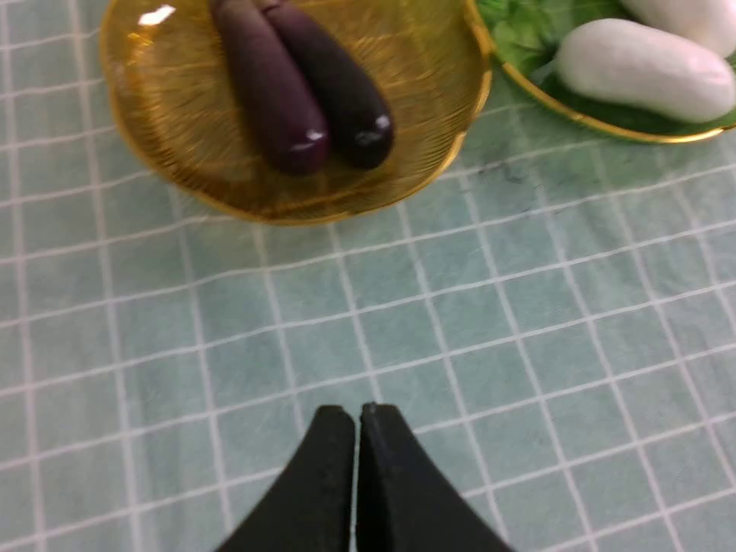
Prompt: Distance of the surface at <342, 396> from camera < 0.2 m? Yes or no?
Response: No.

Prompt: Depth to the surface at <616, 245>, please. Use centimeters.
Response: 46.0

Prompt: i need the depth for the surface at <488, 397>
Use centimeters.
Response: 40.9

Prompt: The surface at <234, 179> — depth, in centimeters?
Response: 44.1

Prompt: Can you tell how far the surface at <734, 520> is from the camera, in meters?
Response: 0.402

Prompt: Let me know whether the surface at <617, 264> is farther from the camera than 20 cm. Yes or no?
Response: Yes.

